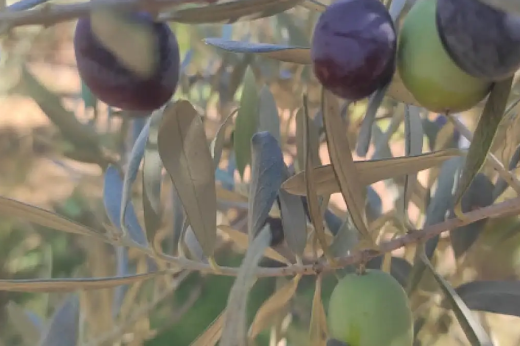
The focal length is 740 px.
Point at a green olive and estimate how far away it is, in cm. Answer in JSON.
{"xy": [433, 65], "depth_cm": 13.6}
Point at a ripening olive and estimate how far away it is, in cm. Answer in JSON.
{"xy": [489, 27], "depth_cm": 11.9}
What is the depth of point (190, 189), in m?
0.174
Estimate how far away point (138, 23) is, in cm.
13.8
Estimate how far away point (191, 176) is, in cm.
17.3
